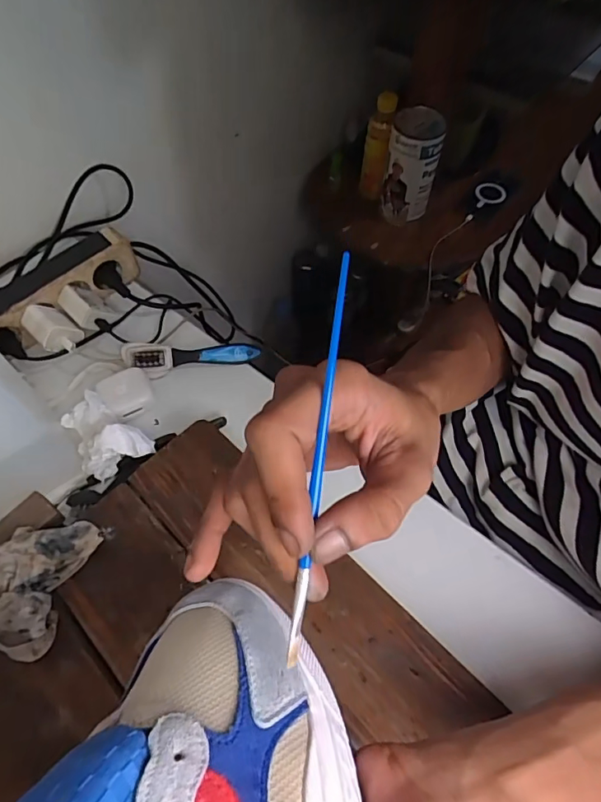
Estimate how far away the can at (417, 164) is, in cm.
83.6
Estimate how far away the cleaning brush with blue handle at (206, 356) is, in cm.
52.3
